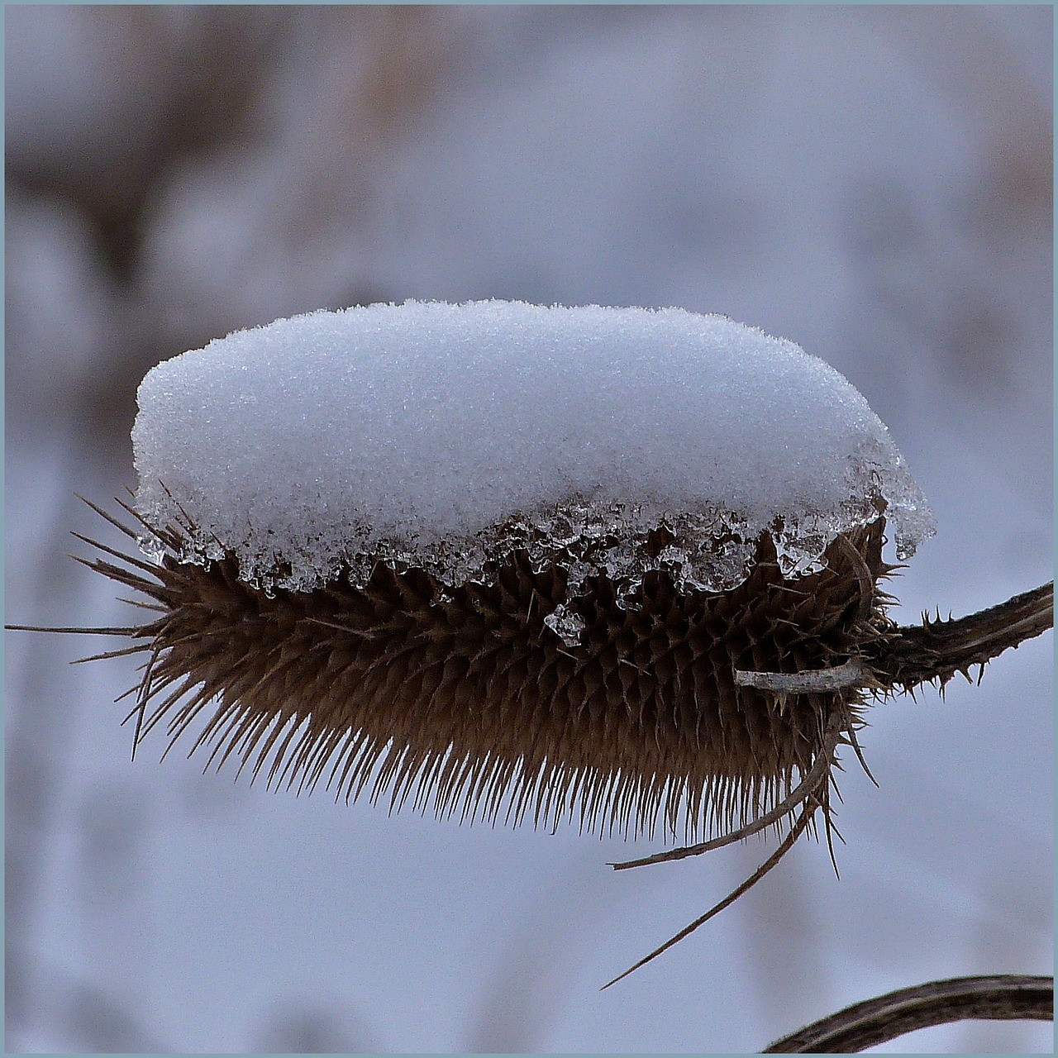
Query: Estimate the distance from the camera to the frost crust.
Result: 113 millimetres.
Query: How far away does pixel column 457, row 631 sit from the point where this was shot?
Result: 119 millimetres.
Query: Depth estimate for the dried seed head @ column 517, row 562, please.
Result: 115 millimetres.
